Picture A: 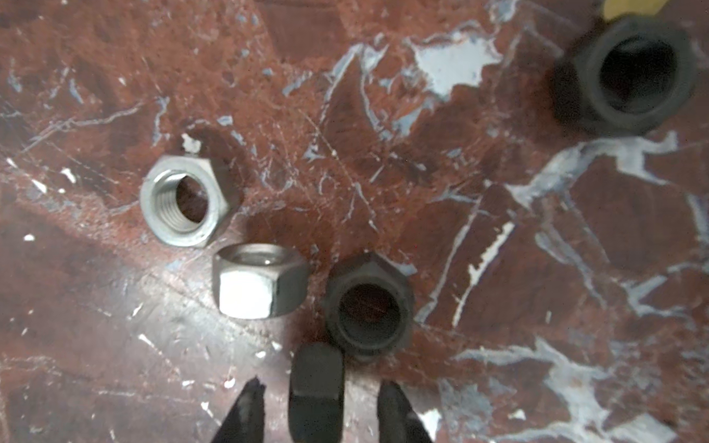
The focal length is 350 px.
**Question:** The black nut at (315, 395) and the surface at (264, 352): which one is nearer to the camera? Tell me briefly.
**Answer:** Looks like the black nut at (315, 395).

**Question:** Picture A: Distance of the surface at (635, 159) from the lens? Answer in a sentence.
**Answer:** The surface at (635, 159) sits about 4.0 inches away.

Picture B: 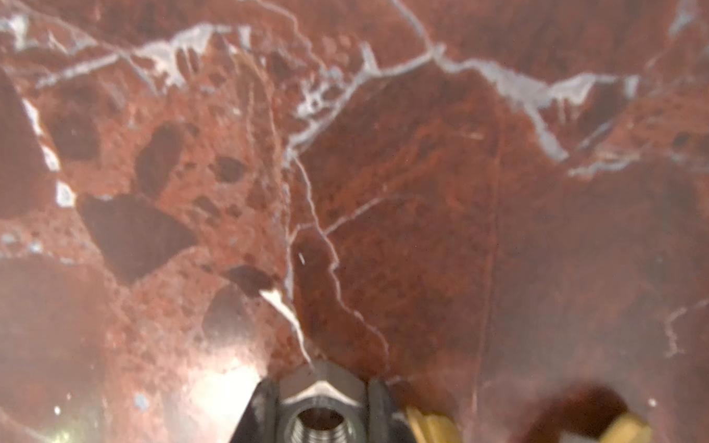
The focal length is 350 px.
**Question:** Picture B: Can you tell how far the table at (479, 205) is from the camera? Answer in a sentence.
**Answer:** The camera is 3.6 inches from the table at (479, 205).

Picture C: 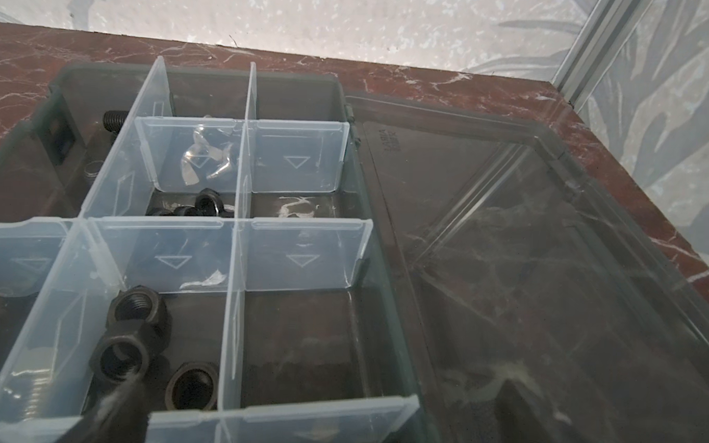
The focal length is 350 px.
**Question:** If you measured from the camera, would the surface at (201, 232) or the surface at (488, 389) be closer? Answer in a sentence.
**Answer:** The surface at (201, 232) is closer to the camera.

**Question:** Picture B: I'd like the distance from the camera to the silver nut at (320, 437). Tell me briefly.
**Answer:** Around 3.9 inches.

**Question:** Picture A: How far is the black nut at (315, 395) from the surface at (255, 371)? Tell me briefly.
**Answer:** Looks like 1.3 inches.

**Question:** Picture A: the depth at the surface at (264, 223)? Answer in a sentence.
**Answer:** That's 4.2 inches.

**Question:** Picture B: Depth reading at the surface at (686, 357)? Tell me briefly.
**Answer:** Around 4.0 inches.

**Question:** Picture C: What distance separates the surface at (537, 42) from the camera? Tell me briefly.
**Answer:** Estimated at 17.4 inches.

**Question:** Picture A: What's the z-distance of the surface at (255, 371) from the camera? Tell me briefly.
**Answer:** Looks like 4.5 inches.

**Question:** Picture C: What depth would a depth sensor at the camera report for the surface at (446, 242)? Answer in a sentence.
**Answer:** I'd say 9.7 inches.

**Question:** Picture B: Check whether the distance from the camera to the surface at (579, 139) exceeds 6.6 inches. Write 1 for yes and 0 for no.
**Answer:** 0

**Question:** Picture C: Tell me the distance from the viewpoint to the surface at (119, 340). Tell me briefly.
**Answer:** 5.5 inches.

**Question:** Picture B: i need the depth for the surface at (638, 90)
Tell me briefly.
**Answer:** Roughly 3.4 inches from the viewpoint.

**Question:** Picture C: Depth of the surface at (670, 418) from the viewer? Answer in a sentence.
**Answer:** The camera is 7.9 inches from the surface at (670, 418).

